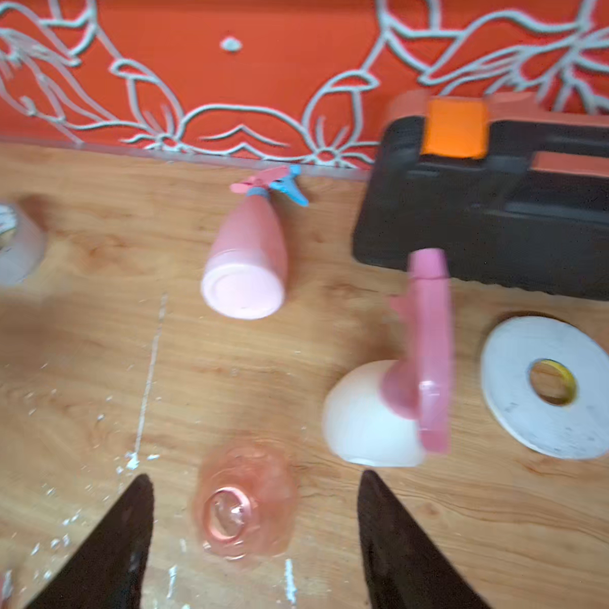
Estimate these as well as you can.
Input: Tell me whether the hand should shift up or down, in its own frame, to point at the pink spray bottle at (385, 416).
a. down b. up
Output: a
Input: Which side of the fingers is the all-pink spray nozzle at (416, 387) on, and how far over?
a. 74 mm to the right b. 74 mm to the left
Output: a
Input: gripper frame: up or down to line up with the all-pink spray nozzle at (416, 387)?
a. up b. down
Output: b
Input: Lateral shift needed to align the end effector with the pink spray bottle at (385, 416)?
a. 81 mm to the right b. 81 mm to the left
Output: a
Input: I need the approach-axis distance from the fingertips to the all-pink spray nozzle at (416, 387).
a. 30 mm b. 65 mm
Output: b
